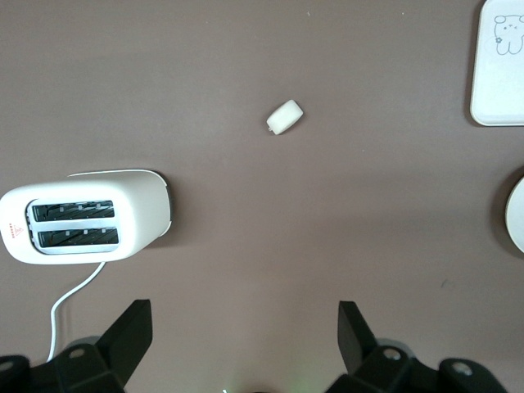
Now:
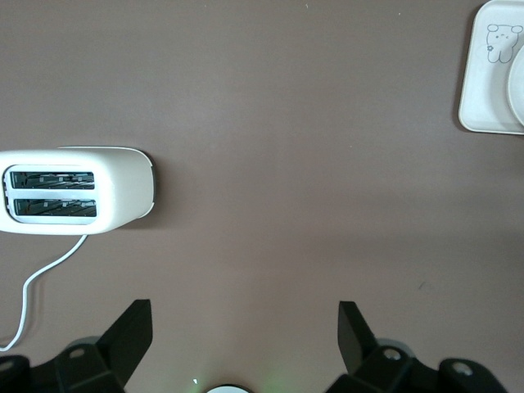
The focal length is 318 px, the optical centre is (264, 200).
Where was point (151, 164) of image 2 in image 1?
[166, 183]
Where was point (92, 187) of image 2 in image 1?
[112, 213]
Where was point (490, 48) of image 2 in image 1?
[498, 40]
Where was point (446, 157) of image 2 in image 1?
[460, 154]
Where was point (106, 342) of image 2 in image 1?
on the gripper
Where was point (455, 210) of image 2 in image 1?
[473, 206]
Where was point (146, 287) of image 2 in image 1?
[170, 305]
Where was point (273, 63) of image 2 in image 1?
[278, 74]
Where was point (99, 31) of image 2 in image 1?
[104, 56]
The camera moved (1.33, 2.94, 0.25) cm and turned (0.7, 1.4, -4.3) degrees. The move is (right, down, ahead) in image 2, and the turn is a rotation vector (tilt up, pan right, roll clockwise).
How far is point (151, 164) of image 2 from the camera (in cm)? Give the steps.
Same point in image 1: (166, 183)
Lens distortion: small
Corrected for the turn = (166, 183) rotated by (-0.7, -1.4, 4.3) degrees = (159, 179)
Disparity in y = 179 - 164 = 15 px
Pixels from centre = 179 - 200 = -21 px
Depth = (focal length * move down - pixels from centre * move ahead) / disparity = (318 * 2.94 - (-21) * 0.25) / 15 = (934.92 - (-5.25)) / 15 = 940.17 / 15 = 62.7 cm
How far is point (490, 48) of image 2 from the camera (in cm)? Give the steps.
Same point in image 1: (498, 40)
Lens distortion: small
Corrected for the turn = (498, 40) rotated by (-0.7, -1.4, 4.3) degrees = (496, 65)
Disparity in y = 65 - 48 = 17 px
Pixels from centre = 65 - 200 = -135 px
Depth = (focal length * move down - pixels from centre * move ahead) / disparity = (318 * 2.94 - (-135) * 0.25) / 17 = (934.92 - (-33.75)) / 17 = 968.67 / 17 = 57.0 cm
